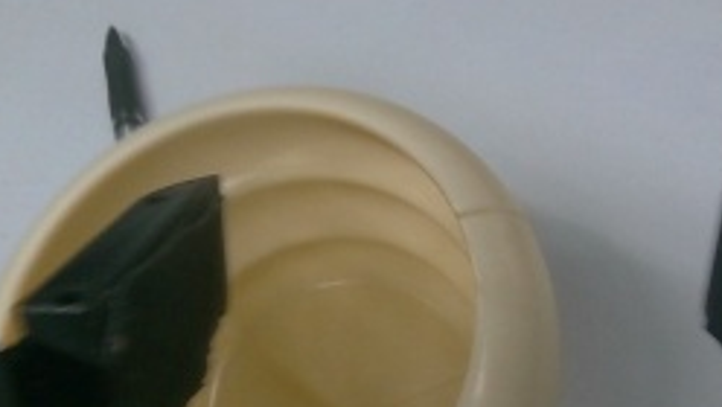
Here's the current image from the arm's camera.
Depth to point (91, 181), please. In inches, please.

4.8

Can you tell how far the cup near (508, 271) is from the camera? In inches, please.

3.9

depth of point (347, 106)
In inches, please.

4.7

I'd like the distance from the camera to point (487, 213). In inches, please.

4.0

